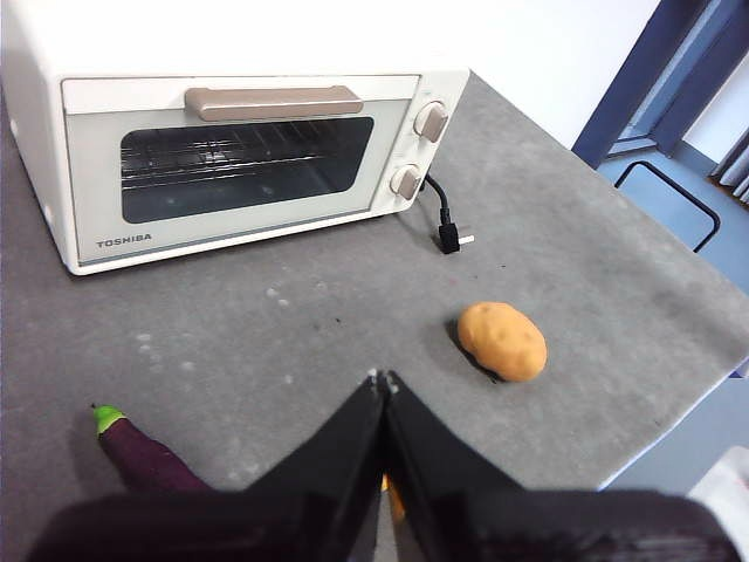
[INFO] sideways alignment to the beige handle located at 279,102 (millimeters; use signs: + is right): -76
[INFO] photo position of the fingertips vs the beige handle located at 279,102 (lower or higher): lower
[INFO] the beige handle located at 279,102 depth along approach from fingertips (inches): 11.8
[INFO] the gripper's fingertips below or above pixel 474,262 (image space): below
